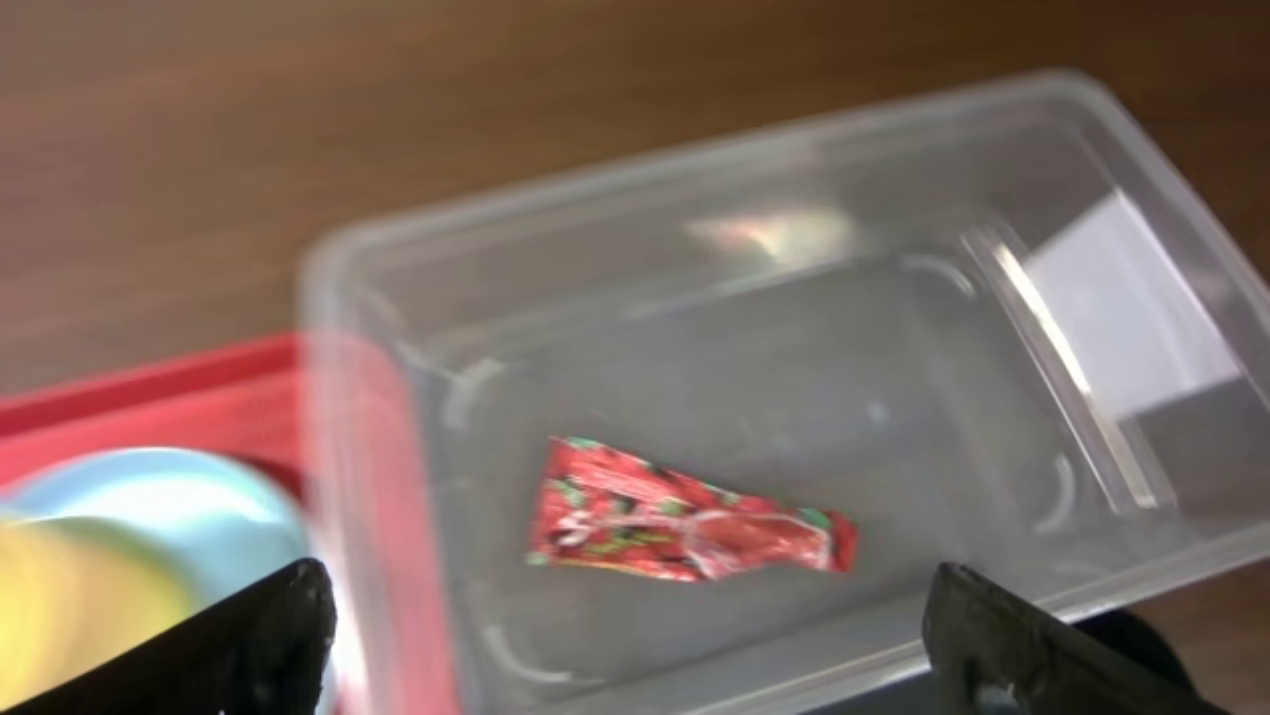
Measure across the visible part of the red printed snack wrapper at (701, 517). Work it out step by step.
True size ≈ 13.8 cm
Edges: (541, 499), (856, 536)
Size in pixels = √((856 − 541)² + (536 − 499)²) = 317 px
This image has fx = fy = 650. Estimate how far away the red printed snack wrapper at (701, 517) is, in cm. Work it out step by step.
Depth = focal length × true size / size in pixels = 650 × 13.8 / 317 = 28.3 cm
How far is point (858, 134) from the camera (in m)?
0.25
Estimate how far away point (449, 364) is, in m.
0.31
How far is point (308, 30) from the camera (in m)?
0.41
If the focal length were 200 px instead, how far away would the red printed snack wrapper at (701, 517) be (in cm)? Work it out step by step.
Depth = focal length × true size / size in pixels = 200 × 13.8 / 317 = 8.7 cm
